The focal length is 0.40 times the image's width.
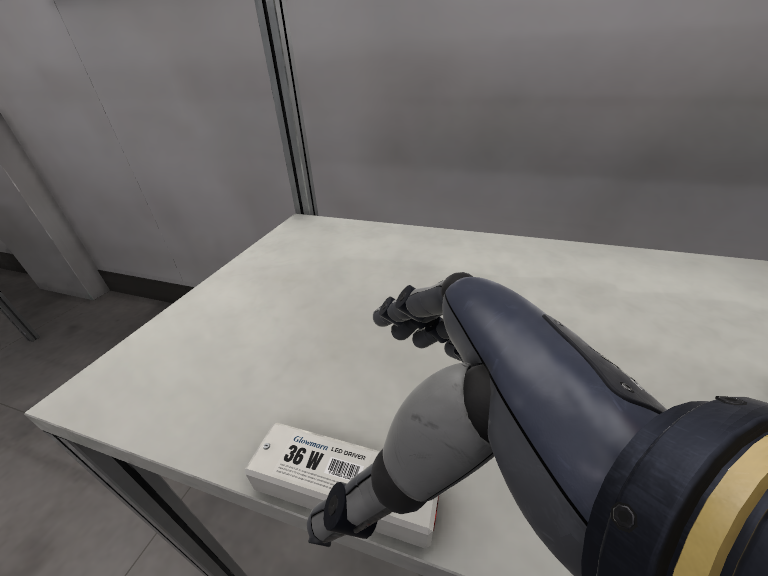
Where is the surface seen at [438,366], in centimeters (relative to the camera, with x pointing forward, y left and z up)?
(37.5, -6.3, -9.1)

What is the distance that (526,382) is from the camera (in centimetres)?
8.1

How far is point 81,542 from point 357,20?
177.8 centimetres

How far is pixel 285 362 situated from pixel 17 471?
5.162ft

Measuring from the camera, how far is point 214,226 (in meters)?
1.55

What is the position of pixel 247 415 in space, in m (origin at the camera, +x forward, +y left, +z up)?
(0.330, 0.139, -0.130)

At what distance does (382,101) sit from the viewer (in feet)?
3.38

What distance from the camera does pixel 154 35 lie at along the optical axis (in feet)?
3.70

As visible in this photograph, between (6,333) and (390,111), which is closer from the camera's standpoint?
(390,111)

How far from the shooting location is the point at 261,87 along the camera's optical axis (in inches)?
44.06

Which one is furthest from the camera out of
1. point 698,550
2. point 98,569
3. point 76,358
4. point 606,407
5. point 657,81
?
point 76,358

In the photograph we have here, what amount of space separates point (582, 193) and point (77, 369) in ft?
7.54

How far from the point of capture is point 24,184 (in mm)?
1671

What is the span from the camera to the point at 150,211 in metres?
1.62

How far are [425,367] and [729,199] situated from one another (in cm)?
111.5

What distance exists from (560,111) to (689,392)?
851 mm

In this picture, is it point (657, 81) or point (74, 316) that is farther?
point (74, 316)

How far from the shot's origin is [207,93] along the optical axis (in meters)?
1.19

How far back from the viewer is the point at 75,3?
3.770 ft

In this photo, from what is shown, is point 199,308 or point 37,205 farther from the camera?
point 37,205

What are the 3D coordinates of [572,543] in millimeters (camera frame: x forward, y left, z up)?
(63, -36, -49)

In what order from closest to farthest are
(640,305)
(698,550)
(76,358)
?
(698,550) → (640,305) → (76,358)

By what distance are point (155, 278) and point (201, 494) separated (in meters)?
1.34
